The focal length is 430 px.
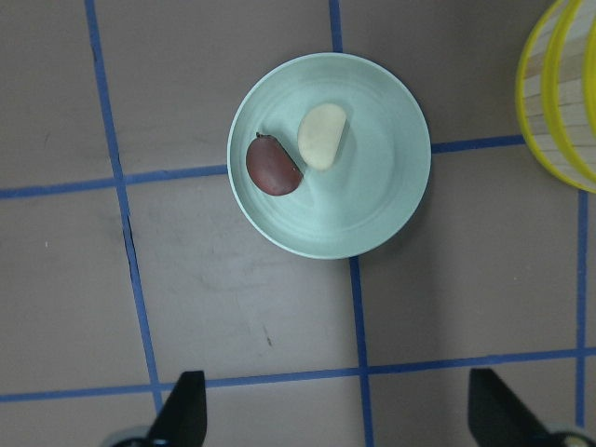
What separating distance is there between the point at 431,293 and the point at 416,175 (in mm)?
133

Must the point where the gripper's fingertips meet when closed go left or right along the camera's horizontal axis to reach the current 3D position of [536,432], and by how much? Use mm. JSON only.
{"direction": "right", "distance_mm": 49}

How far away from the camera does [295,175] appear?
41.3 centimetres

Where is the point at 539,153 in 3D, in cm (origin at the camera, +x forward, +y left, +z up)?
(42.3, -23.3, 6.8)

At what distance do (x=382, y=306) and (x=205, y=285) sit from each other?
0.642 feet

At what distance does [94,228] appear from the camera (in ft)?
1.530

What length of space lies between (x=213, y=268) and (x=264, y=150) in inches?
5.86

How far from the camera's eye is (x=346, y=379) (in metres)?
0.489

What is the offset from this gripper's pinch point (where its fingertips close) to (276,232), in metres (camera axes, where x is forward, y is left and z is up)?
(0.283, 0.039, 0.049)

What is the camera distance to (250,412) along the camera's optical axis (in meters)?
0.500

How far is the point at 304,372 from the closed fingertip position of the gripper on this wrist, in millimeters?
347

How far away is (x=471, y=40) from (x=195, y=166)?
0.304 meters

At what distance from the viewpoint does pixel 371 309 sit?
1.553 feet

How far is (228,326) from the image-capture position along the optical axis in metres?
0.482

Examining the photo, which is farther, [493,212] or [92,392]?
[92,392]

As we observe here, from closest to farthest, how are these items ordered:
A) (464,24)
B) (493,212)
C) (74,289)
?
(464,24) < (493,212) < (74,289)

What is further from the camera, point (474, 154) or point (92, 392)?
point (92, 392)

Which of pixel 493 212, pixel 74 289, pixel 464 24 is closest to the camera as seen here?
pixel 464 24

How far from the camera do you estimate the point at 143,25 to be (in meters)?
0.427

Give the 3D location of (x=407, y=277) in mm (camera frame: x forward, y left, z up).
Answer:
(465, -114, -59)

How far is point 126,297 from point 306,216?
8.73 inches

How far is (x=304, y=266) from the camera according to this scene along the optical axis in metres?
0.467

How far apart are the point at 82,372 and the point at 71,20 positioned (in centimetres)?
38.4

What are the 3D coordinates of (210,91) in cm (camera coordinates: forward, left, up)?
(43.7, 9.3, 13.3)

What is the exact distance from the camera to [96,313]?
1.588 feet

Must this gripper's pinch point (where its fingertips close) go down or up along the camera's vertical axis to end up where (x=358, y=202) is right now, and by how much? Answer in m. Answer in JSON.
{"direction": "up", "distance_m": 0.080}

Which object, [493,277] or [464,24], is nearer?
[464,24]
